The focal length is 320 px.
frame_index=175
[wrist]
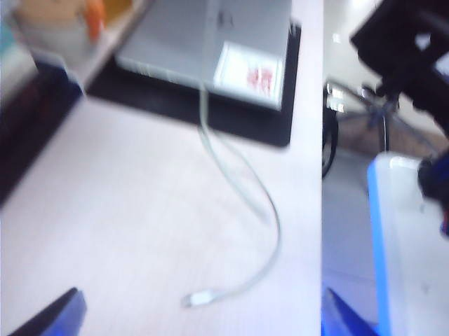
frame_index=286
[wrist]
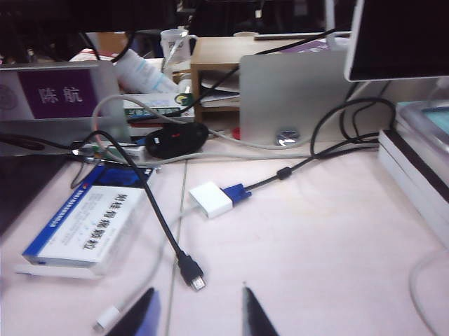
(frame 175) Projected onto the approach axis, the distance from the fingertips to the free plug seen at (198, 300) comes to 13.1 cm.
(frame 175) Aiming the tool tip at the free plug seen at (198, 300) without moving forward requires 2.1 cm to the left and 16.7 cm down.
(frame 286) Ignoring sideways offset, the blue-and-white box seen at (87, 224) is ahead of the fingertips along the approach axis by 25.2 cm.
